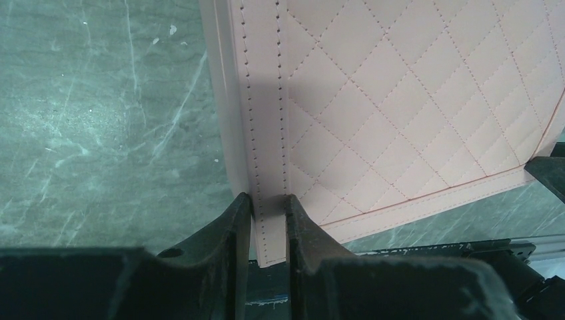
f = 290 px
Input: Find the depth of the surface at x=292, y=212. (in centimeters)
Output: 11 centimeters
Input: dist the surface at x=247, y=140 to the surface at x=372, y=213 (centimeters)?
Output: 10 centimeters
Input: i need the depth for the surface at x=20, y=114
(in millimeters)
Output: 180 millimeters
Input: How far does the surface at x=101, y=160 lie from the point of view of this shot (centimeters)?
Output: 21 centimeters
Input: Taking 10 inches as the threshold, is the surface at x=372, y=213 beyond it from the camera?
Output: Nope
